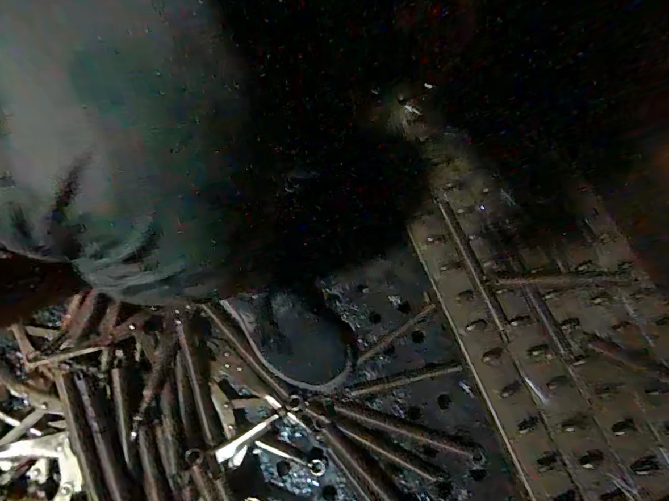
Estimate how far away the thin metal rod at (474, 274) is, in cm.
52.7
